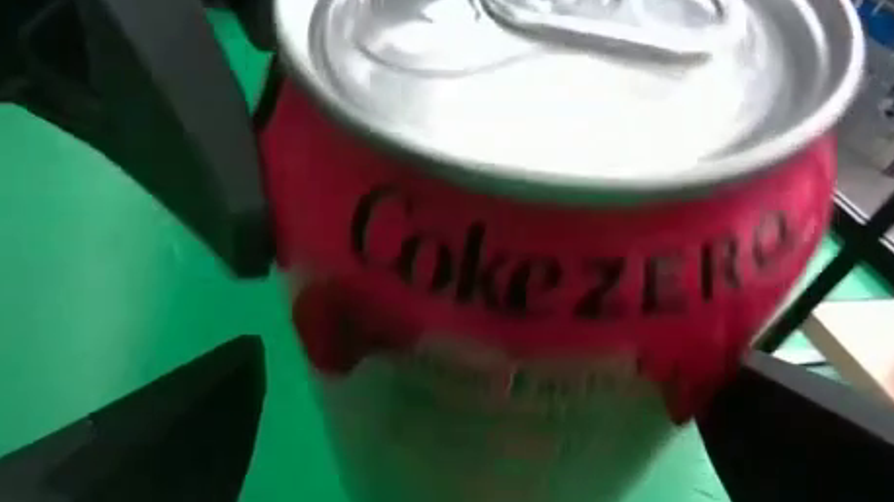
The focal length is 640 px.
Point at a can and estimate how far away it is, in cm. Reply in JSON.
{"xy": [546, 141], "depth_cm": 5.0}
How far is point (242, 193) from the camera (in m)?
0.067
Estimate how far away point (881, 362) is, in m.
0.292
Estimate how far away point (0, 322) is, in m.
0.228
